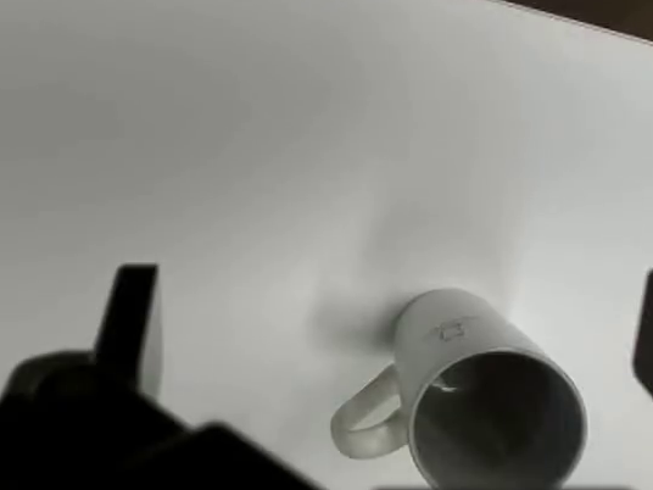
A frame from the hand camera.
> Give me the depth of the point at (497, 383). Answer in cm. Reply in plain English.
Along the camera's viewing axis, the point at (497, 383) is 54.3 cm out.
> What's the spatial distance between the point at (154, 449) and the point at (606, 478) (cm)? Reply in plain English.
The real-world distance between the point at (154, 449) and the point at (606, 478) is approximately 55.4 cm.
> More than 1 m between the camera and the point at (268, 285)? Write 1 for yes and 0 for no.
0
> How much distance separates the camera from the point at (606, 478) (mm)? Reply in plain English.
The camera is separated from the point at (606, 478) by 600 mm.
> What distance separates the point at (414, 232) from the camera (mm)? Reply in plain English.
Seen from the camera, the point at (414, 232) lies at a depth of 551 mm.
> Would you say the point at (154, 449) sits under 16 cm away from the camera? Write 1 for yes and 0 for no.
1
